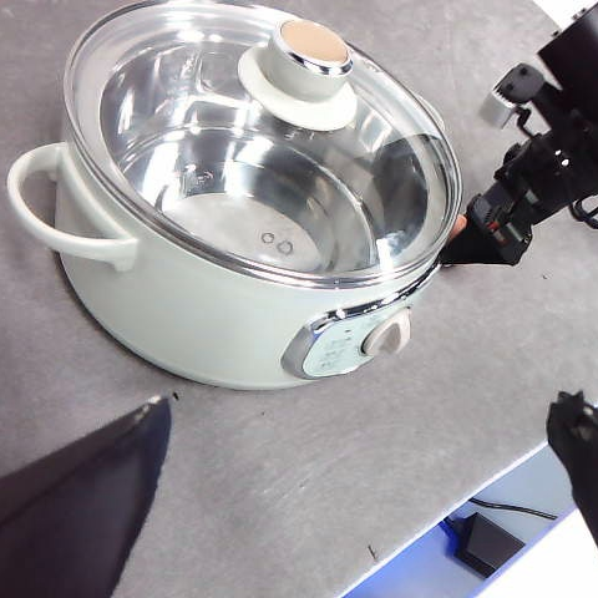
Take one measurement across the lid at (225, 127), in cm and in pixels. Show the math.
True span ~ 23.4 cm
Edges: (66, 68), (455, 214)
Span in the image = sqrt((455 - 66)**2 + (214 - 68)**2) = 415 px
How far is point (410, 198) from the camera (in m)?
0.401
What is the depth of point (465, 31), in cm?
88.2
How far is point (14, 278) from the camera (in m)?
0.368
